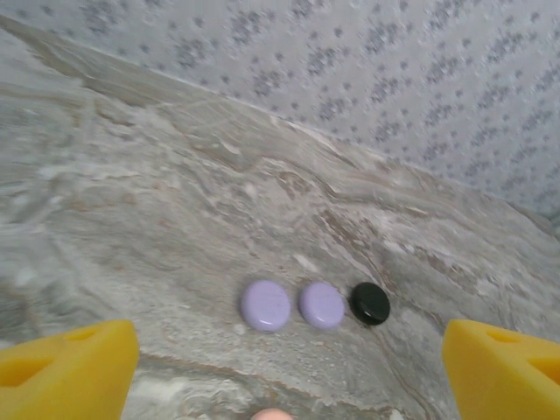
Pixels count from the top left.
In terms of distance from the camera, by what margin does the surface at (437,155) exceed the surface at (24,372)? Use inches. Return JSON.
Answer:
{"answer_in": 23.2}
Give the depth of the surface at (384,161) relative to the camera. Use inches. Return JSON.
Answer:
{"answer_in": 24.0}
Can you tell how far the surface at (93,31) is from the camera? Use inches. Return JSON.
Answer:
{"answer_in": 17.7}
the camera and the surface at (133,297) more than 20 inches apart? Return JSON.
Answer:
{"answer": false}
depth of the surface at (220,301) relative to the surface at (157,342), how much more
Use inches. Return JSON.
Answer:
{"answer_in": 1.7}
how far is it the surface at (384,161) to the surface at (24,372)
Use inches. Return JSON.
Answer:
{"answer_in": 23.6}
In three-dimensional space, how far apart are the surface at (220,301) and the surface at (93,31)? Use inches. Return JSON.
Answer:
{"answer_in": 15.6}
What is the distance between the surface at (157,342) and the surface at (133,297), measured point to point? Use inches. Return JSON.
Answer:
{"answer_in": 1.7}
